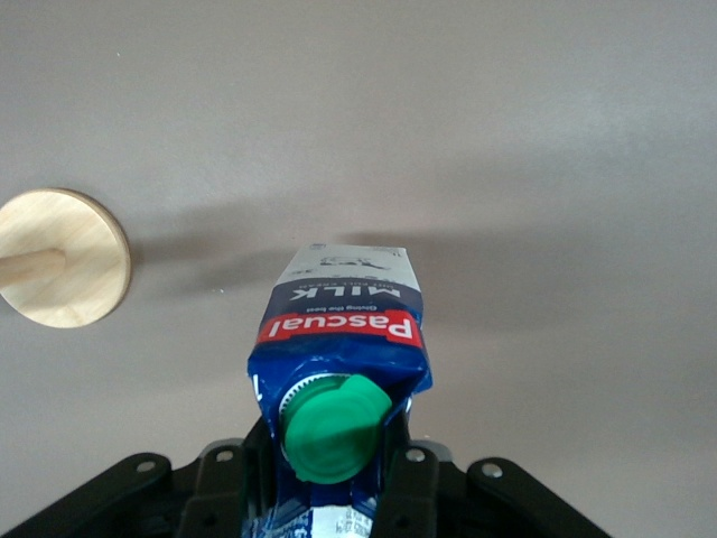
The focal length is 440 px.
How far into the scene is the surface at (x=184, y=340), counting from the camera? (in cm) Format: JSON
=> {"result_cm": 38.9}
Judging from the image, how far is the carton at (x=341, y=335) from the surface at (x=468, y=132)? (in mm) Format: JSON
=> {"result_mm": 272}
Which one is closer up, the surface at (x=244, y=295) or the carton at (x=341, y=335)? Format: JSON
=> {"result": "carton at (x=341, y=335)"}
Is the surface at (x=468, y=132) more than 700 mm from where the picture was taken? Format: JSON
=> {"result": false}
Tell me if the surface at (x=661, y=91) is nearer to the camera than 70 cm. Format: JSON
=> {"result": true}
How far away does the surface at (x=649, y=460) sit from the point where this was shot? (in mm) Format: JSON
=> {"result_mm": 407}
